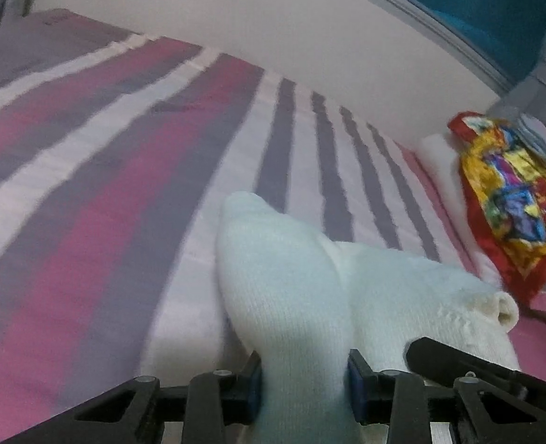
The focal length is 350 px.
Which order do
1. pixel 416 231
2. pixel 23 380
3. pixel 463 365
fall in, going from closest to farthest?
pixel 463 365
pixel 23 380
pixel 416 231

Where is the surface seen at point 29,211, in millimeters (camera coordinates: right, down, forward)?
(-224, -18, 266)

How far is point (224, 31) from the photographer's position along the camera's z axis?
3.147ft

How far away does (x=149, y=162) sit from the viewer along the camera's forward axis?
40.3 centimetres

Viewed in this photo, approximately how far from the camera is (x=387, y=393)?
96mm

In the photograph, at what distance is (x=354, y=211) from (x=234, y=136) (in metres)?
0.228

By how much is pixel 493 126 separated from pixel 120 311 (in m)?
0.958

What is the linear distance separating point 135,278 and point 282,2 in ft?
3.164

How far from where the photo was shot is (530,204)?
56.7 cm

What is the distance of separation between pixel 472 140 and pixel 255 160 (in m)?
0.625

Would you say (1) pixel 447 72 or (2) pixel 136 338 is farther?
(1) pixel 447 72

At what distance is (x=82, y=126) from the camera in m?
0.405

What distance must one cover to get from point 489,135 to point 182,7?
948 mm

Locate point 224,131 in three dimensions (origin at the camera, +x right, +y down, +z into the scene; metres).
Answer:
(-0.081, -0.150, 0.564)

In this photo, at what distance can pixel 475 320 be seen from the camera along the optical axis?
16.7 cm

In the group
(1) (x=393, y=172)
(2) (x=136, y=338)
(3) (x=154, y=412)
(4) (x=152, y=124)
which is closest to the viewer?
(3) (x=154, y=412)

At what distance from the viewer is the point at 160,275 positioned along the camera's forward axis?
0.281 m

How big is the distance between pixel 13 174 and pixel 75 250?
134mm

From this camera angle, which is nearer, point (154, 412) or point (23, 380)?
point (154, 412)

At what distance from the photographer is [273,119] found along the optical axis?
0.719 meters

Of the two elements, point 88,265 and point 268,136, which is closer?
point 88,265

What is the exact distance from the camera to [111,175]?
0.354 meters

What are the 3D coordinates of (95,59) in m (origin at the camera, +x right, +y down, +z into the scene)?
(-0.377, -0.354, 0.618)
